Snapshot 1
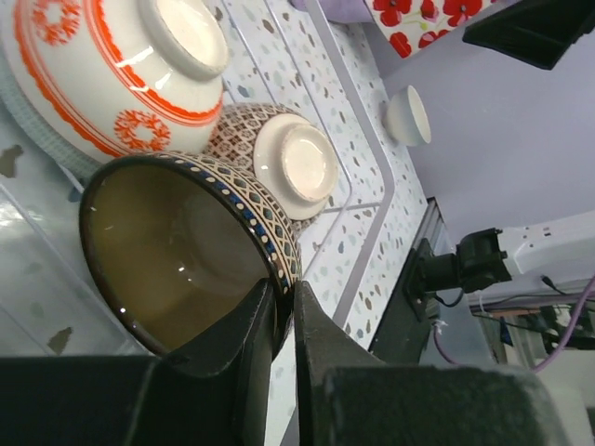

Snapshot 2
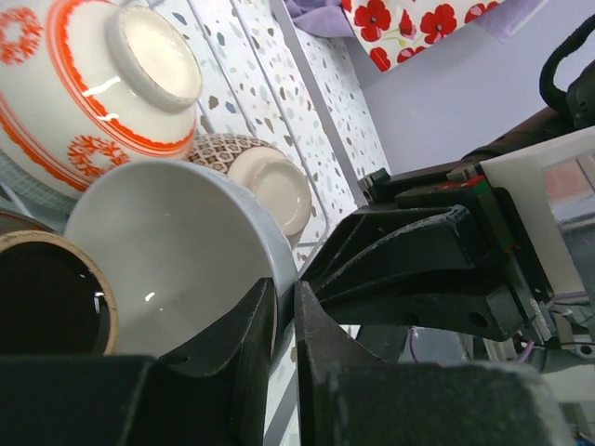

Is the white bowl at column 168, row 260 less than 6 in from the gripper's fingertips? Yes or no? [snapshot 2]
Yes.
